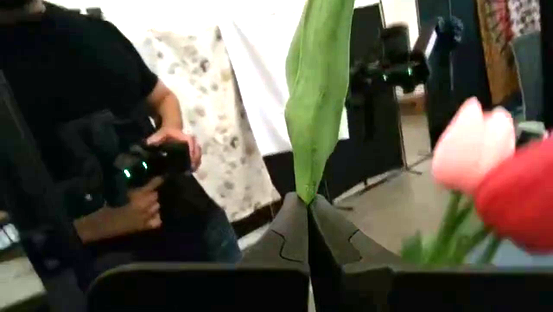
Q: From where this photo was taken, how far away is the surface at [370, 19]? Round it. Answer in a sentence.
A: The distance from the camera to the surface at [370, 19] is 9 feet.
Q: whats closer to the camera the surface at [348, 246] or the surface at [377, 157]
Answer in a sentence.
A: From the camera's viewpoint, the closer of the surface at [348, 246] and the surface at [377, 157] is the surface at [348, 246].
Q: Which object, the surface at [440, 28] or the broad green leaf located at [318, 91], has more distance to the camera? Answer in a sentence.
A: Between the broad green leaf located at [318, 91] and the surface at [440, 28], the one that lies farther from the camera is the surface at [440, 28].
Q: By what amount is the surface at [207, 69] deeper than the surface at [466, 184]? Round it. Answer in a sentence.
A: From the camera, the surface at [207, 69] is more distant than the surface at [466, 184] by 6 feet.
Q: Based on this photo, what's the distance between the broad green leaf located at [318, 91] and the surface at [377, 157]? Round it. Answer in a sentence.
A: The straight-line distance between the broad green leaf located at [318, 91] and the surface at [377, 157] is 10 feet.
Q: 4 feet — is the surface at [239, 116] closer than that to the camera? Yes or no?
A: No.
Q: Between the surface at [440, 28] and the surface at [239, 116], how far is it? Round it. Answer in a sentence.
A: From the surface at [239, 116] to the surface at [440, 28] it is 5 feet.
